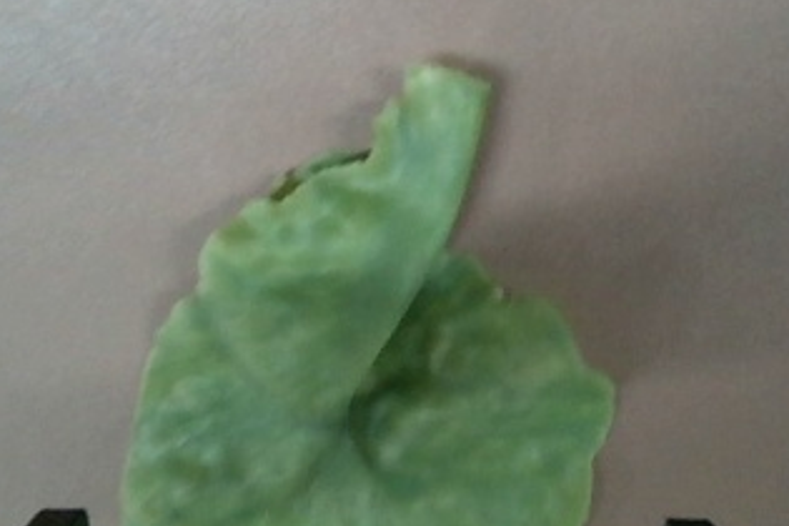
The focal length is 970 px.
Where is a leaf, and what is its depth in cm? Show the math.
Location: (371, 432)
Edges: (166, 323), (605, 436)
Size in the image = sqrt((605 - 166)^2 + (436 - 323)^2) = 453 px
True size ≈ 9.9 cm
Distance from the camera = focal length * true size / size in the image = 970 * 9.9 / 453 = 21.2 cm
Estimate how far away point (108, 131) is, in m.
0.203
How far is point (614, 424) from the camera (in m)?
0.217
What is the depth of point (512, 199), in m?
0.206
